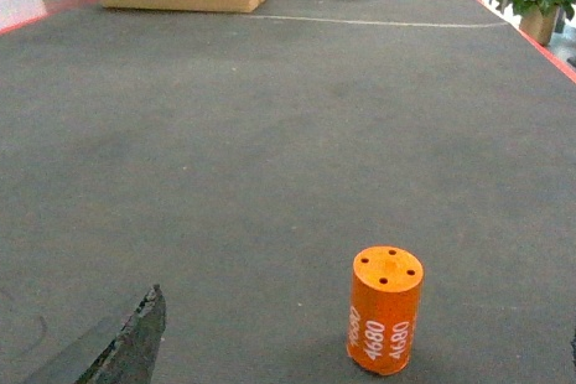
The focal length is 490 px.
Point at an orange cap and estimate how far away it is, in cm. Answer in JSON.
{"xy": [383, 307], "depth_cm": 30.7}
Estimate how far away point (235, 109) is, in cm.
77.5
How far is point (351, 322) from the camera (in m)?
0.339
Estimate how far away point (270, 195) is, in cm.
55.0
